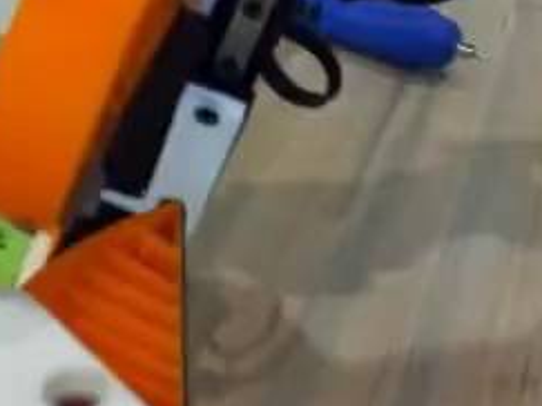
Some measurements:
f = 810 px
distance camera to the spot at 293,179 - 492 millimeters
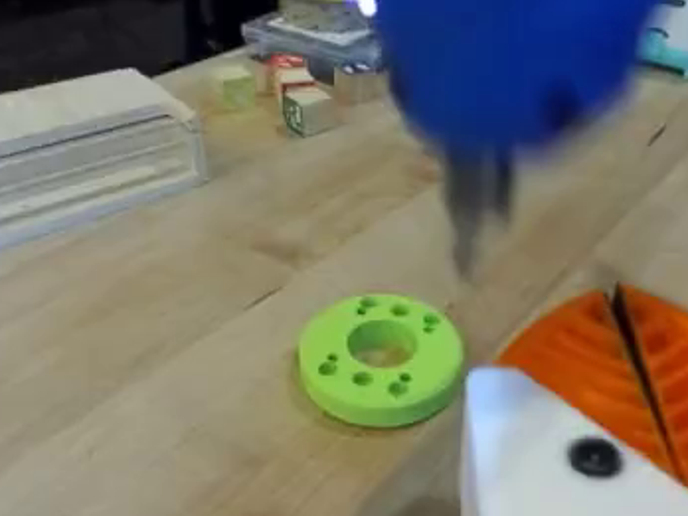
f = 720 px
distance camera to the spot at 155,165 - 551 millimeters
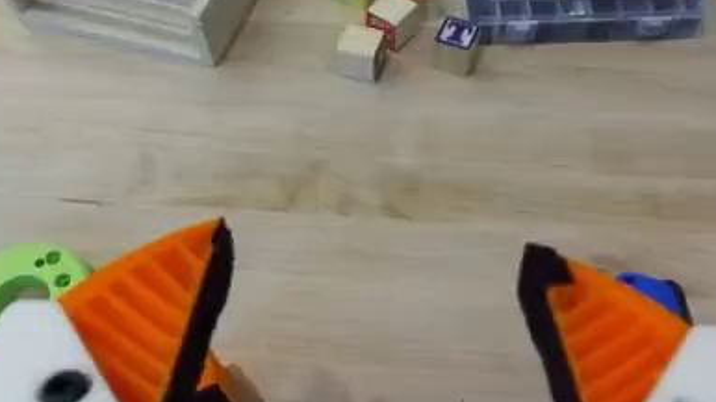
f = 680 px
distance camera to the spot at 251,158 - 503 millimeters
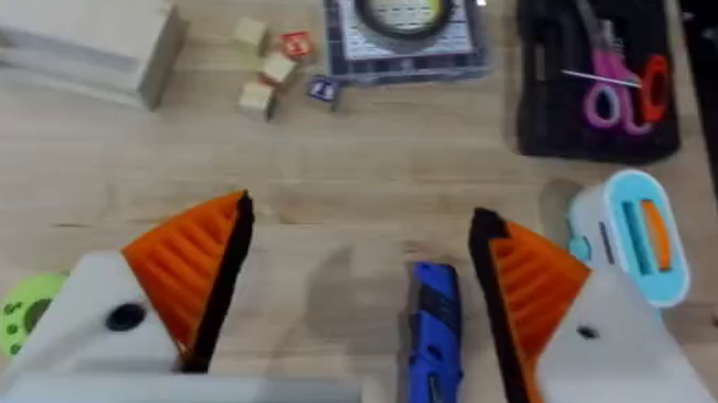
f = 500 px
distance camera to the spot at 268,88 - 548 millimeters
